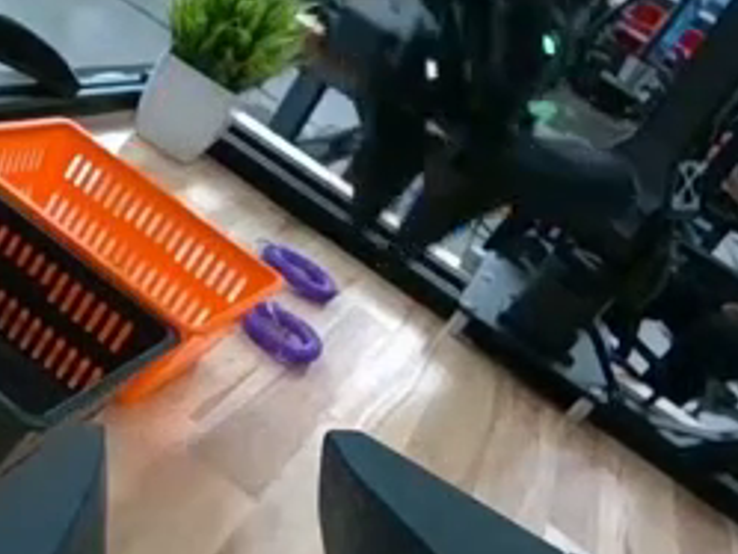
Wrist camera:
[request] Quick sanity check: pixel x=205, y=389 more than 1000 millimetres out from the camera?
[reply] No
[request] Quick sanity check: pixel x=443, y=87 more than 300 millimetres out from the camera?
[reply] Yes
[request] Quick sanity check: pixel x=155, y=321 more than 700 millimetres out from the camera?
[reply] No
